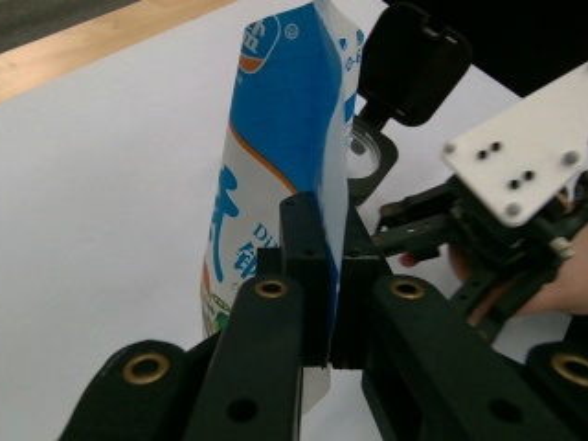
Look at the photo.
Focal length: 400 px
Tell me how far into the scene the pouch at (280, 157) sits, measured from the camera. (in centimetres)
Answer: It's about 12.9 cm away.
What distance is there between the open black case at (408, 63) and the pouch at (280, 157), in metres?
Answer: Around 0.212 m, point to point.
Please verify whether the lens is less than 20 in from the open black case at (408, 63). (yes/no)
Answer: Yes
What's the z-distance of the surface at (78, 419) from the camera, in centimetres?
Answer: I'd say 4.8 cm.
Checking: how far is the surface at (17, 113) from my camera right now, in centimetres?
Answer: 33.9 cm, roughly.
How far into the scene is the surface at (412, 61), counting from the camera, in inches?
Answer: Approximately 11.6 in.
